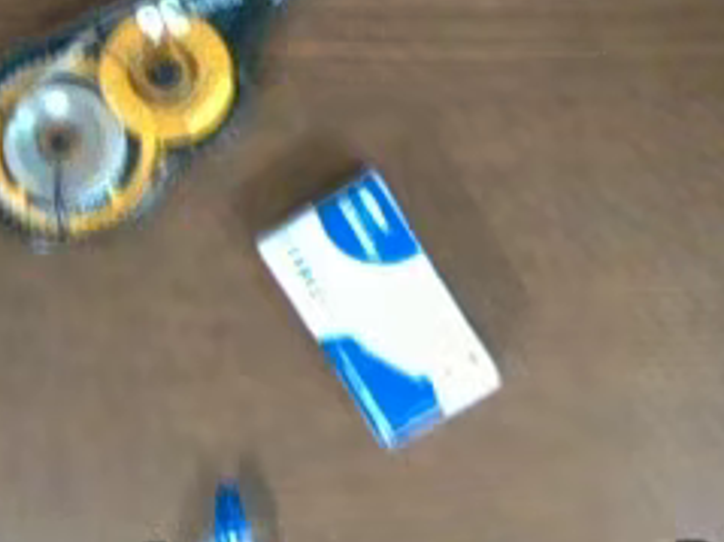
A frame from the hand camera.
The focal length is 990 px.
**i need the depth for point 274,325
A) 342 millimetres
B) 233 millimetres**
B

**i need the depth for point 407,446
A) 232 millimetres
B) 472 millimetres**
A

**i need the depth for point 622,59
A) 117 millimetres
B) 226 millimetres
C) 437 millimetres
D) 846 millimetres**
B

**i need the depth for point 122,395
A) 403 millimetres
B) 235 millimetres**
B

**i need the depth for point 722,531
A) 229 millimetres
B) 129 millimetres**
A

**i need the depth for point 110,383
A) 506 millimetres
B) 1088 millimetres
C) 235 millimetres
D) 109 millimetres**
C

